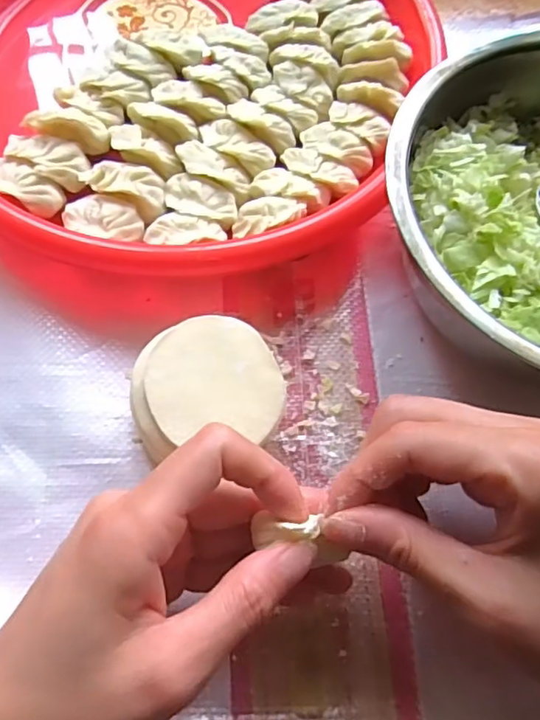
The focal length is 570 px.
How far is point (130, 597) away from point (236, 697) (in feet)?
0.29

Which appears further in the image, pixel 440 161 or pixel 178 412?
pixel 440 161

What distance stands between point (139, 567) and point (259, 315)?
152 mm

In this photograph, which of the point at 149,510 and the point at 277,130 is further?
the point at 277,130

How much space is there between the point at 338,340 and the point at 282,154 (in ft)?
0.35

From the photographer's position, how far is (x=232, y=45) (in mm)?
334

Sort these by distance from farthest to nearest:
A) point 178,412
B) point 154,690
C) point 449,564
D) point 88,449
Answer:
point 88,449, point 178,412, point 449,564, point 154,690

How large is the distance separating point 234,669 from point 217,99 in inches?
11.13

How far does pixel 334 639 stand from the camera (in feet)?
0.77

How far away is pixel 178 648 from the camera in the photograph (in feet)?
0.56

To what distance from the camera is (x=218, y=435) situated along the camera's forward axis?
19.1 cm

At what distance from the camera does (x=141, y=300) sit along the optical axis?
11.46 inches

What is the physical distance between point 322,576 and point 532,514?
8.5 cm

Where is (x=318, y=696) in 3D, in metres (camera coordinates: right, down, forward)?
(0.019, 0.132, 0.224)

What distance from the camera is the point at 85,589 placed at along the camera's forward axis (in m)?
0.17

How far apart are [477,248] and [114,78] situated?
8.61 inches

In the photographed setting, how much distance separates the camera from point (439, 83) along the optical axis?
26.0cm

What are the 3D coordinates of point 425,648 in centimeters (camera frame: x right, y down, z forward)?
(6.3, 11.7, 23.1)

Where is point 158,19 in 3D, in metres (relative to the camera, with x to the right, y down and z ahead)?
(-0.072, -0.222, 0.371)

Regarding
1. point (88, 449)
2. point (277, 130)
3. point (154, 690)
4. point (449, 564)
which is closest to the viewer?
point (154, 690)

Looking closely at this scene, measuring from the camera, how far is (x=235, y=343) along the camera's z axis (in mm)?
249

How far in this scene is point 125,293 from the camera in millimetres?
292

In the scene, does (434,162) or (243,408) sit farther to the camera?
(434,162)
